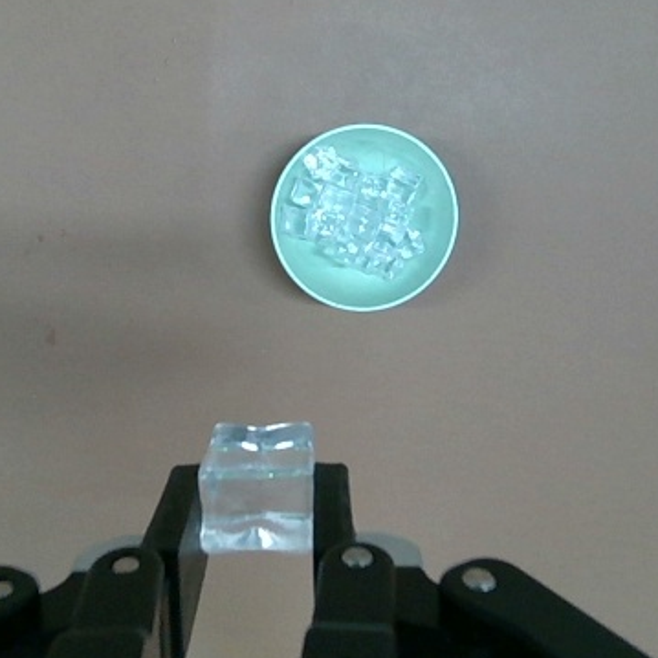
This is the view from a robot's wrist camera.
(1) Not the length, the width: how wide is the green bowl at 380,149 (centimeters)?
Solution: My estimate is 13.7 cm.
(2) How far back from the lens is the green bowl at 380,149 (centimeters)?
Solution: Its depth is about 53.6 cm.
